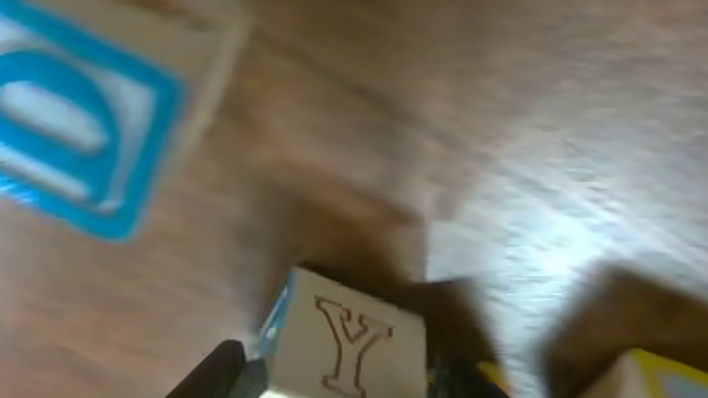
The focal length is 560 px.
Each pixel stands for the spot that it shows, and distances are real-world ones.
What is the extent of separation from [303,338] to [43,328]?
0.264ft

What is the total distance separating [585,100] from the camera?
9.0cm

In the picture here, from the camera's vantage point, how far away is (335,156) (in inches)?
4.01

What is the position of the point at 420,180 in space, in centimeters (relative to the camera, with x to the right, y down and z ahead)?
(1.2, -0.3, 10.3)

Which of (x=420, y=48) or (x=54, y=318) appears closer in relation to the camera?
(x=420, y=48)

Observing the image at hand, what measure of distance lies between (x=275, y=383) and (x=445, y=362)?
2.9 cm

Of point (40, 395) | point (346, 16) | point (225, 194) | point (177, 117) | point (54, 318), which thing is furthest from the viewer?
point (40, 395)

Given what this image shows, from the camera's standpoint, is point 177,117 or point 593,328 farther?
point 593,328

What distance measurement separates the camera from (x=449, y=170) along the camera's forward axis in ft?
0.331

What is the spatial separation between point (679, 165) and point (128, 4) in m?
0.090

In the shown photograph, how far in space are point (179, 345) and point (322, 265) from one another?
48 mm

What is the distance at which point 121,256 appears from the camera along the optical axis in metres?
0.123

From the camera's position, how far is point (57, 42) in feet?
0.201

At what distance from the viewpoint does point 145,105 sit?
2.53 inches

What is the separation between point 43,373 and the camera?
153mm

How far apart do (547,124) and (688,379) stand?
0.067 meters

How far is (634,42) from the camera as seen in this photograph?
84mm

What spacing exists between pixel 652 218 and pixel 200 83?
0.083m

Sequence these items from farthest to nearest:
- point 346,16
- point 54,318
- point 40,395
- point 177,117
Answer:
point 40,395 → point 54,318 → point 346,16 → point 177,117

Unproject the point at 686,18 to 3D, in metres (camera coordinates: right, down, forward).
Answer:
(0.049, -0.027, 0.082)

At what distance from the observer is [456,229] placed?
0.356ft

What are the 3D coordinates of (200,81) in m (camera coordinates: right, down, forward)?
(-0.019, -0.015, 0.068)
